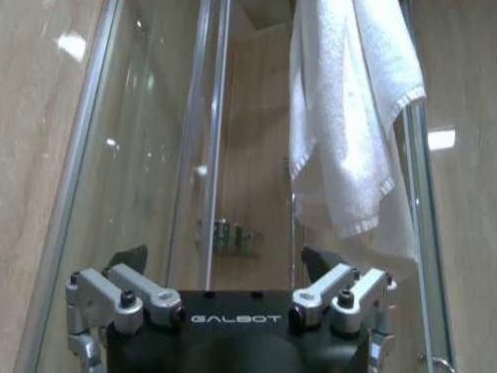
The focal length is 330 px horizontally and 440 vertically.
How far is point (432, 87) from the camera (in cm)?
131.4
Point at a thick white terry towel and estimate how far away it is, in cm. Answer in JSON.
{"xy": [355, 70], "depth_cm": 61.9}
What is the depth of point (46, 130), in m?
0.868
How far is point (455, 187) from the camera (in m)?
1.167
